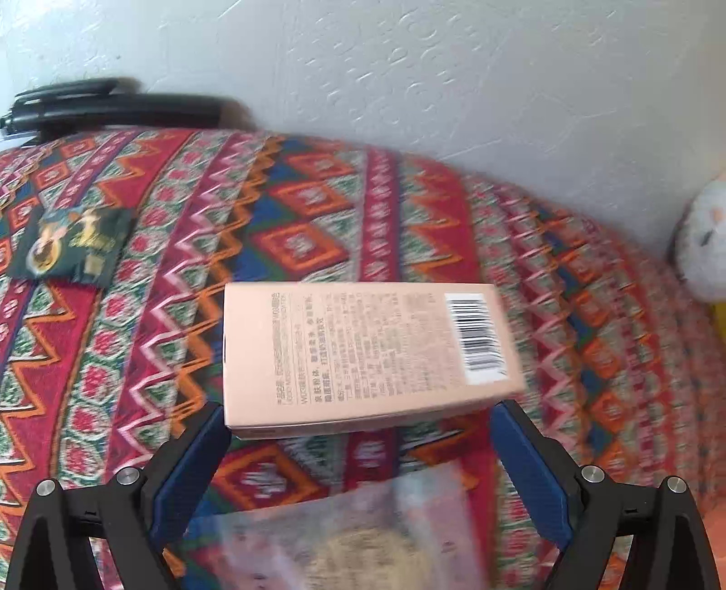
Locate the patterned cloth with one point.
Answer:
[317, 212]

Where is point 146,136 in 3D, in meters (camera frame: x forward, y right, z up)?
(0.213, -0.245, 0.194)

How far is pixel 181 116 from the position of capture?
237 millimetres

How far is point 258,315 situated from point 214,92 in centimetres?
31.6

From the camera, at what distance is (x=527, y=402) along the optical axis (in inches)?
6.27

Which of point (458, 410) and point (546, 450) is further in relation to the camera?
point (458, 410)

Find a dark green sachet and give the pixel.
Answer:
(67, 245)

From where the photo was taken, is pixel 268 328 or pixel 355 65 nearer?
pixel 268 328

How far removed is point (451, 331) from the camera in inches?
4.68

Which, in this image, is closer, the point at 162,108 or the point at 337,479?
the point at 337,479

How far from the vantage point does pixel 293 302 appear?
0.11 meters

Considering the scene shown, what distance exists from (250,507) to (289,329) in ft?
0.29

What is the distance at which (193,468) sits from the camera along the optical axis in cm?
6.3

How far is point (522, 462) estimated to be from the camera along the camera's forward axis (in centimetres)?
6.7

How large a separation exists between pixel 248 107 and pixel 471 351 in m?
0.34

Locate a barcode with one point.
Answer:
(477, 337)

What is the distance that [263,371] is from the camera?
0.10 meters

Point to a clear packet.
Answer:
(355, 535)

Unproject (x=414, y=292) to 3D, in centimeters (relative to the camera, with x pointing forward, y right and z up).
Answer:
(12.6, 2.5, 0.6)

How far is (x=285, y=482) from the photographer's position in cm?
11.0

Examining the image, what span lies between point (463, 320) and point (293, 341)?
0.07 metres
